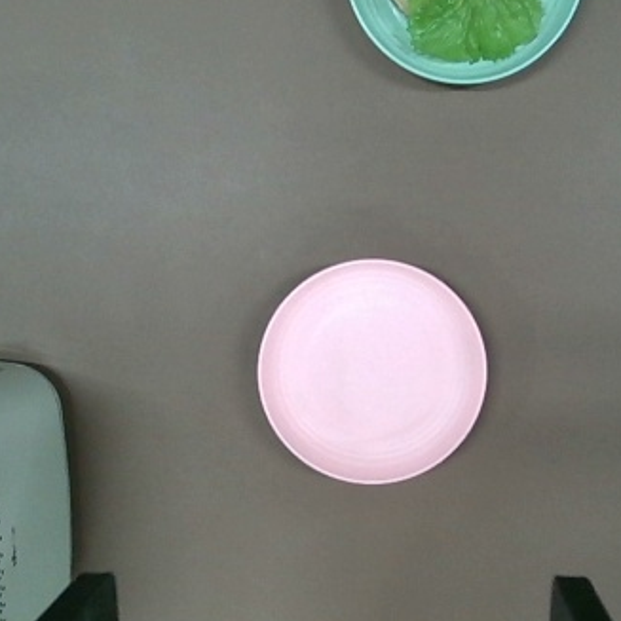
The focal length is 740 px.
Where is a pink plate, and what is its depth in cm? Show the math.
Position in the image: (371, 373)
Edge pixels: (259, 372), (485, 372)
Apparent size = 485 - 259 = 226 px
Actual size: about 19.6 cm
Depth = focal length * actual size / apparent size = 740 * 19.6 / 226 = 64.2 cm
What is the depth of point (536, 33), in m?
0.605
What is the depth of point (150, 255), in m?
0.641
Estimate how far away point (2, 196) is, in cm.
63.3
